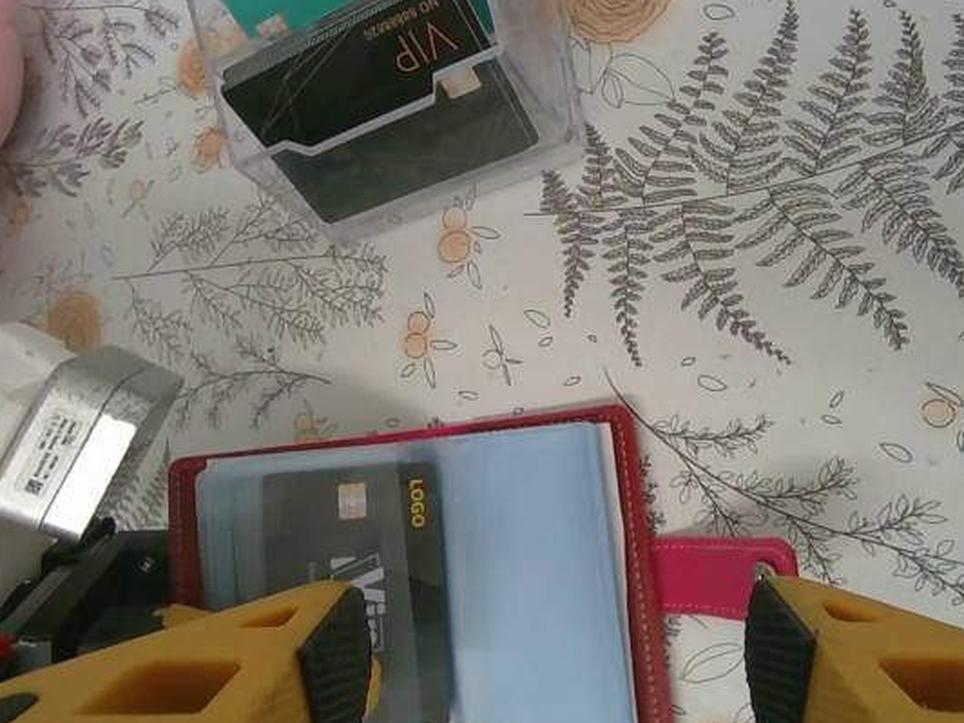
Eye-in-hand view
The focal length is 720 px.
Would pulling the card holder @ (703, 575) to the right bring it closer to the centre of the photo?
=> no
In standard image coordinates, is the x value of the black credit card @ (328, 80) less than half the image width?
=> yes
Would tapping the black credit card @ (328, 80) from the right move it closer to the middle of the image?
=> no
